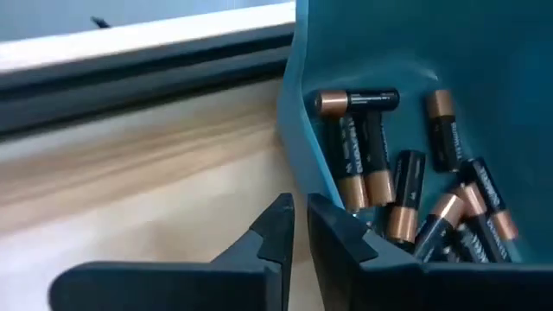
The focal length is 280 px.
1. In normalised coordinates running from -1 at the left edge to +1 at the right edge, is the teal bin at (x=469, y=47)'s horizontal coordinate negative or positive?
Positive.
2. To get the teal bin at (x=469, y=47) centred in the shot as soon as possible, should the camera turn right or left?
Right.
